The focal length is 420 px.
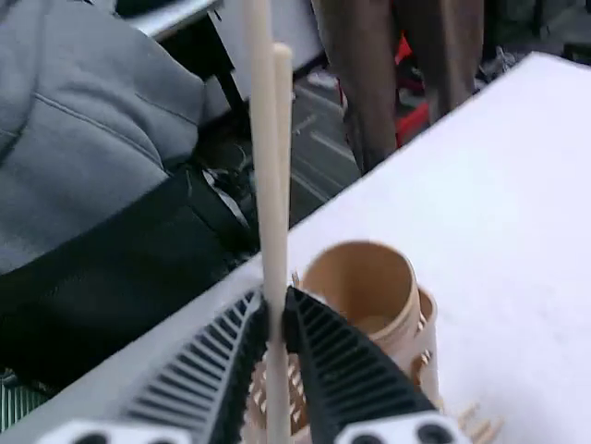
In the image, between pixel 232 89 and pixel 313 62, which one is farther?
pixel 313 62

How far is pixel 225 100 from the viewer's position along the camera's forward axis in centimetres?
234.6

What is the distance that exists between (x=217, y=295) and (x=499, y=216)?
362 mm

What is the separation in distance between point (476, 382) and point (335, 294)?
17.4 cm

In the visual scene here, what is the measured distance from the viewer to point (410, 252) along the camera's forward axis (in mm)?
496

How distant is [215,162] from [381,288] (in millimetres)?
1946

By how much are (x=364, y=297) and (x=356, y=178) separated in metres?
1.582

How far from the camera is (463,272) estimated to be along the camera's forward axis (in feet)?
1.502

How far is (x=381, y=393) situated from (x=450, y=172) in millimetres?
522

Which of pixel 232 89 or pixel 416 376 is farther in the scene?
pixel 232 89

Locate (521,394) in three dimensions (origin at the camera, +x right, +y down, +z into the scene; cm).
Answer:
(19.4, 14.7, 35.9)

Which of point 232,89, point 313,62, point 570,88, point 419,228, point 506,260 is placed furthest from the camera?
point 313,62

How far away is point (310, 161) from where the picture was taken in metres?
2.062

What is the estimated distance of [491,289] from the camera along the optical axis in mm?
434

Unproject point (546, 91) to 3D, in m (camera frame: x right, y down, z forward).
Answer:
(0.363, -0.191, 0.606)

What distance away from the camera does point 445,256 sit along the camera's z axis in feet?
1.568

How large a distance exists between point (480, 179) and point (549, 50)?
6.404 feet

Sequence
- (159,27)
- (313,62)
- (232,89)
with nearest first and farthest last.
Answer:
(159,27) < (232,89) < (313,62)

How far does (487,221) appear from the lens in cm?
49.3

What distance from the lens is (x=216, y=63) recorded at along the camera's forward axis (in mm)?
1979

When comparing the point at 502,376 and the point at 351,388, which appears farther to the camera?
the point at 502,376

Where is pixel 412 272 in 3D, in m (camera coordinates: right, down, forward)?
(0.072, 0.031, 0.258)

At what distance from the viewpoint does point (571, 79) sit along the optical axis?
1.992 ft
